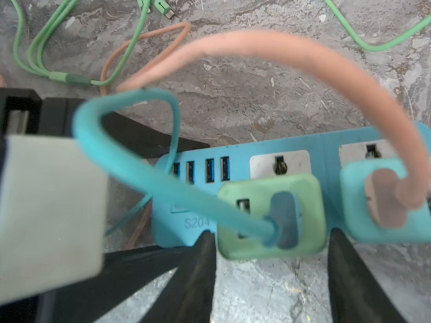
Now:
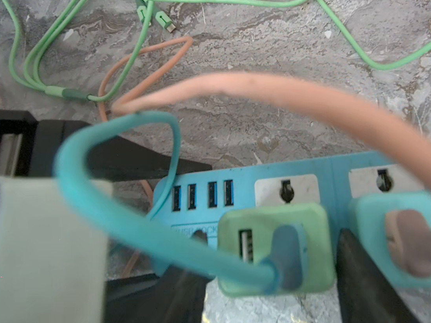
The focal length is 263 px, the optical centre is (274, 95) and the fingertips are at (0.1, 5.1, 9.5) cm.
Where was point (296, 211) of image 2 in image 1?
[290, 181]
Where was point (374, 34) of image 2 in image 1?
[368, 17]
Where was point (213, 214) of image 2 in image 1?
[210, 188]
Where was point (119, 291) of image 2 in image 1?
[124, 258]
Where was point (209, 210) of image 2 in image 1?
[206, 185]
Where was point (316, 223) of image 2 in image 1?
[310, 192]
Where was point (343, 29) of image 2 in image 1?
[337, 13]
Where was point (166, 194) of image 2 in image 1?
[166, 170]
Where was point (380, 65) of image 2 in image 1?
[373, 47]
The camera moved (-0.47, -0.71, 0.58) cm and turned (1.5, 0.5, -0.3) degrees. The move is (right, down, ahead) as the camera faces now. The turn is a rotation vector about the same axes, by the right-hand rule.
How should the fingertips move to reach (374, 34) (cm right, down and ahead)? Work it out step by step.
Match in image 1: (368, 17)
Lens distortion: small
With the camera's turn undone = (368, 17) rotated by (-1.5, -0.5, 0.3) degrees = (365, 25)
Shift in x = 365 - 374 = -9 px, too small to triangulate
Depth: about 18.7 cm
Right of the camera: about 7.2 cm
Down from the camera: about -4.0 cm
Offset = (right, down, depth) - fingertips = (7.2, -4.0, 18.7) - (0.1, 5.1, 9.5) = (7.1, -9.1, 9.2) cm
Is that point where the fingertips would close? no
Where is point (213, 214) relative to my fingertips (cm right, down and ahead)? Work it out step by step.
Match in image 1: (210, 188)
Lens distortion: small
With the camera's turn undone = (210, 188) rotated by (-1.5, -0.5, 0.3) degrees = (206, 196)
Shift in y = 196 - 214 = -18 px
Pixels from centre = 196 - 95 = 101 px
Depth = (focal length * move down - pixels from centre * move ahead) / shift = (263 * (-0.71) - 101 * 0.58) / (-18) = (-186.73 - 58.58) / (-18) = -245.31 / (-18) = 13.6 cm
Right of the camera: about -3.2 cm
Down from the camera: about 5.8 cm
Offset = (right, down, depth) - fingertips = (-3.2, 5.8, 13.6) - (0.1, 5.1, 9.5) = (-3.3, 0.7, 4.1) cm
Is that point where the fingertips would close? no
